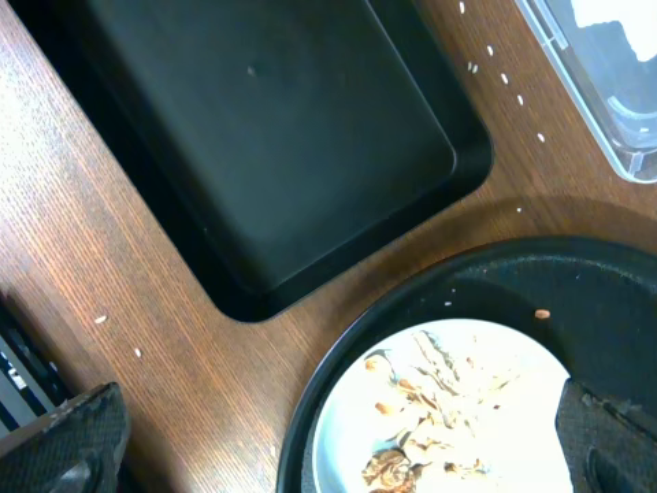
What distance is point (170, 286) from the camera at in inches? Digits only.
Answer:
11.8
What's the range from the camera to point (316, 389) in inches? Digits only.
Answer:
11.6
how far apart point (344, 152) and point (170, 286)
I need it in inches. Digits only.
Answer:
5.7
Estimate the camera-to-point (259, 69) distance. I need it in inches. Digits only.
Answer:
11.2
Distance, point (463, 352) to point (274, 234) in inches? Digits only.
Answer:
5.9
